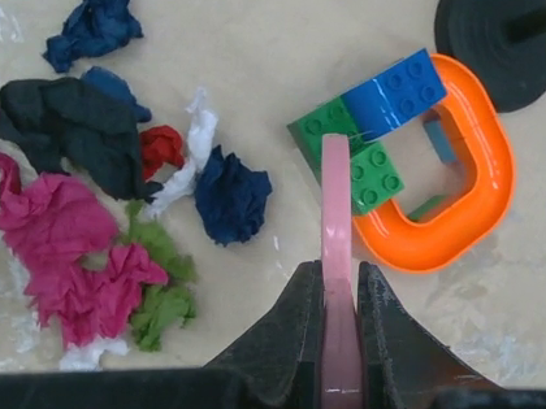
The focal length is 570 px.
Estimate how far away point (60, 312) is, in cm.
28.7
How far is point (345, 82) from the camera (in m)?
0.37
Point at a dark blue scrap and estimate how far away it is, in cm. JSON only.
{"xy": [232, 188], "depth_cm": 32.5}
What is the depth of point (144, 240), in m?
0.32
